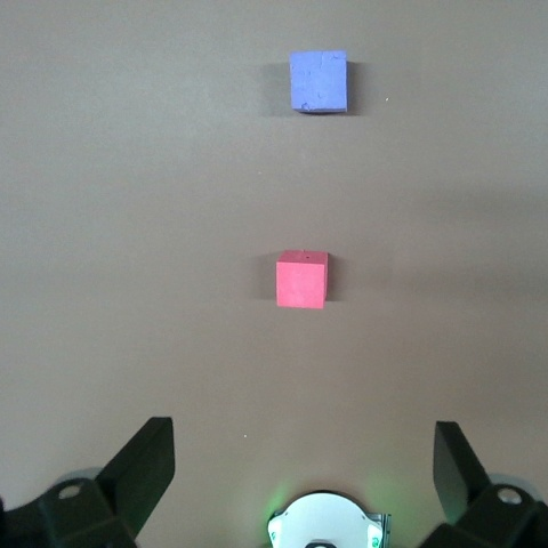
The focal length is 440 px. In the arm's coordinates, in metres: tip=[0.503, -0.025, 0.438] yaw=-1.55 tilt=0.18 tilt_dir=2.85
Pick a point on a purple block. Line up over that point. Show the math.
Purple block: pixel (317, 71)
Spot straight below the gripper: (342, 240)
Error right in the picture ≈ -0.022 m
Error up in the picture ≈ 0.198 m
Picture right, in the arm's axes = (cos(yaw), sin(yaw)) = (cos(-1.55), sin(-1.55)) = (0.021, -1.000)
Picture up, in the arm's axes = (-sin(yaw), cos(yaw)) = (1.000, 0.021)
Move = error right * picture right + error up * picture up = -0.022 * (0.021, -1.000) + 0.198 * (1.000, 0.021) = (0.198, 0.026) m
Goal = tip + move = (0.503, -0.025) + (0.198, 0.026) = (0.701, 0.001) m
Length of the move = sqrt(0.198^2 + 0.026^2) = 0.200 m
Lined up already (within 0.02 m)? 0.200 >= 0.02, so no
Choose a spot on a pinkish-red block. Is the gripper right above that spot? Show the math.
Pinkish-red block: pixel (301, 271)
Spot straight below the gripper: (342, 240)
Error right in the picture ≈ -0.049 m
Error up in the picture ≈ -0.027 m
Picture right, in the arm's axes = (cos(yaw), sin(yaw)) = (cos(-1.55), sin(-1.55)) = (0.021, -1.000)
Picture up, in the arm's axes = (-sin(yaw), cos(yaw)) = (1.000, 0.021)
Move = error right * picture right + error up * picture up = -0.049 * (0.021, -1.000) + (-0.027) * (1.000, 0.021) = (-0.028, 0.048) m
Goal = tip + move = (0.503, -0.025) + (-0.028, 0.048) = (0.475, 0.023) m
Length of the move = sqrt((-0.028)^2 + 0.048^2) = 0.056 m
Lined up (within 0.02 m)? 0.056 >= 0.02, so no
